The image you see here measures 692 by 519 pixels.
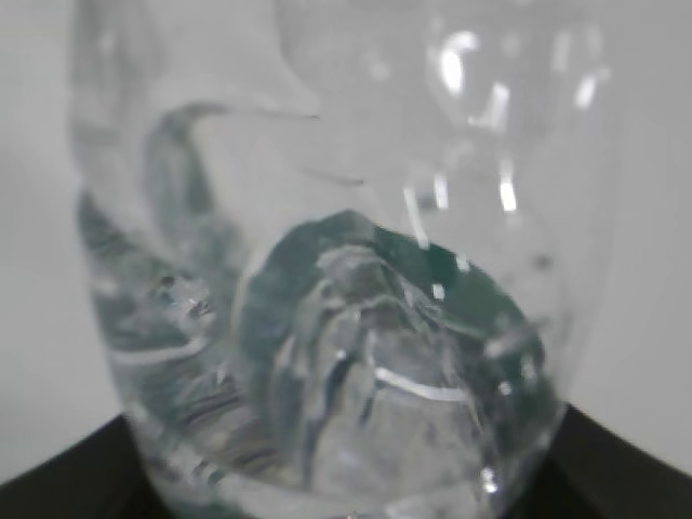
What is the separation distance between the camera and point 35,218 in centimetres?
26.6

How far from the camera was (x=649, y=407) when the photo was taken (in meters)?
0.323

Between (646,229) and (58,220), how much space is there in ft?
1.122

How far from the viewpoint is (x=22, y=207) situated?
26.1 cm

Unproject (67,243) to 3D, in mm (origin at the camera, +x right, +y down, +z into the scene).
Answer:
(-148, 2, 281)

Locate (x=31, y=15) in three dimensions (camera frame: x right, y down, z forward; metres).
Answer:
(-0.201, -0.142, 0.339)

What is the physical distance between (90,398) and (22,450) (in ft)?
0.149

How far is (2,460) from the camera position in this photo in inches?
8.08

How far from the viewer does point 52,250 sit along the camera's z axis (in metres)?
0.269

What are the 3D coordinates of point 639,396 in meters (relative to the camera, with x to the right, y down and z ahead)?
(0.176, 0.095, 0.324)

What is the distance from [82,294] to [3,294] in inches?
1.86

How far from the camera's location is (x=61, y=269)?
0.270 metres

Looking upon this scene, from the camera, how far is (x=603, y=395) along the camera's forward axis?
326 millimetres

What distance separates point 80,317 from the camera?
10.69 inches

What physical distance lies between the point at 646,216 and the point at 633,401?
114mm

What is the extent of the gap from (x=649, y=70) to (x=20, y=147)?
1.222 ft

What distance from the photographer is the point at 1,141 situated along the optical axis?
26.8 centimetres

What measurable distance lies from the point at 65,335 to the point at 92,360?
20 millimetres
